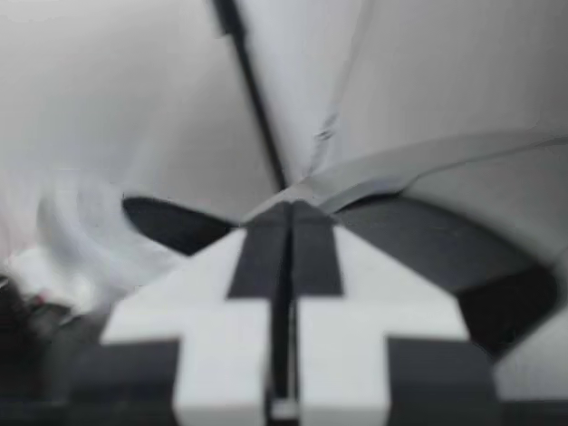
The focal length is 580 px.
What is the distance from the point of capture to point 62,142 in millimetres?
866

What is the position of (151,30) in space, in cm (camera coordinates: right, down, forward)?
(-18.0, -24.9, 78.8)

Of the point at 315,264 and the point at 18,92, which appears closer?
the point at 315,264

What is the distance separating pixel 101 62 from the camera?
0.81 meters

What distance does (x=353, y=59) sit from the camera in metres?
0.60

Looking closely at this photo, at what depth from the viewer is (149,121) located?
0.85 m

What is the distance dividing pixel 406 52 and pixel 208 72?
35.5cm

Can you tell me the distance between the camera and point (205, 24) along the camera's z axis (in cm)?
78.4

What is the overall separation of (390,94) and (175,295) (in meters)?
0.53

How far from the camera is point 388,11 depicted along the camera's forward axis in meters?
0.54

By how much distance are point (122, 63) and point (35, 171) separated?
0.749 ft

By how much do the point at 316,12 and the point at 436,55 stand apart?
16.6 centimetres

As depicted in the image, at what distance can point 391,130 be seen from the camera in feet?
1.94

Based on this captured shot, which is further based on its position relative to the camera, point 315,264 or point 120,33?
point 120,33

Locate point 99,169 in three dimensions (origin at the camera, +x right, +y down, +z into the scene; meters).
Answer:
(-0.285, -0.068, 0.889)

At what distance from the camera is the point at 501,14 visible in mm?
448

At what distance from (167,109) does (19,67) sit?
0.692 feet

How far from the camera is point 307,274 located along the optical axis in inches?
3.14

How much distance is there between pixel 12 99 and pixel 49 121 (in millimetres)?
58

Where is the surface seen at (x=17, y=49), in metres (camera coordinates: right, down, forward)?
(-0.368, -0.226, 0.798)
